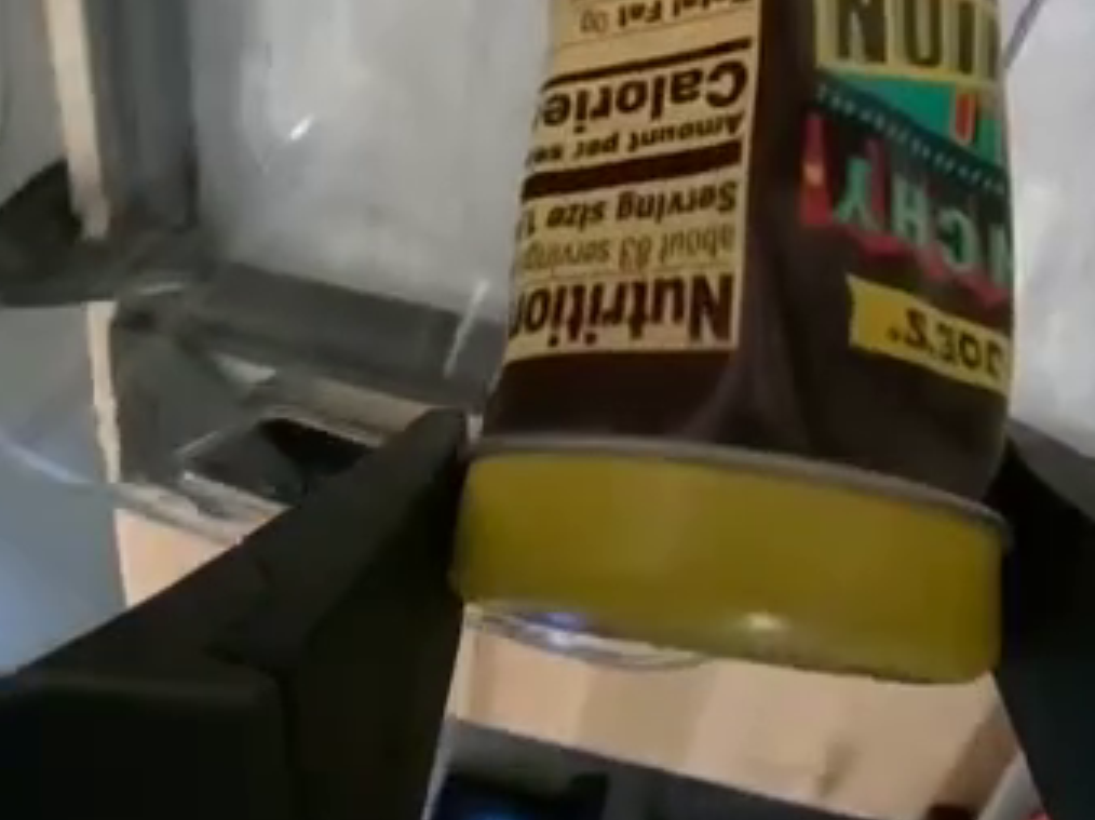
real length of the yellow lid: 4 centimeters
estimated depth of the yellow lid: 8 centimeters
